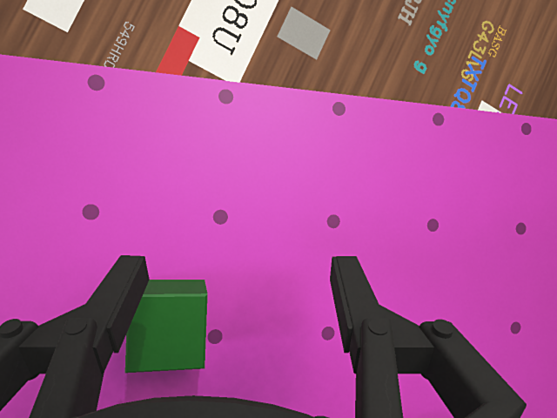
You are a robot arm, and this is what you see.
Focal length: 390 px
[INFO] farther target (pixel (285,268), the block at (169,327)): Pixel (285,268)
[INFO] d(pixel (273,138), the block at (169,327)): 0.089 meters
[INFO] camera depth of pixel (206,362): 0.166 meters
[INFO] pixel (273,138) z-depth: 0.171 meters
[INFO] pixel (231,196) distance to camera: 0.167 meters
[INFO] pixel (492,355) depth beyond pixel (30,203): 0.050 meters
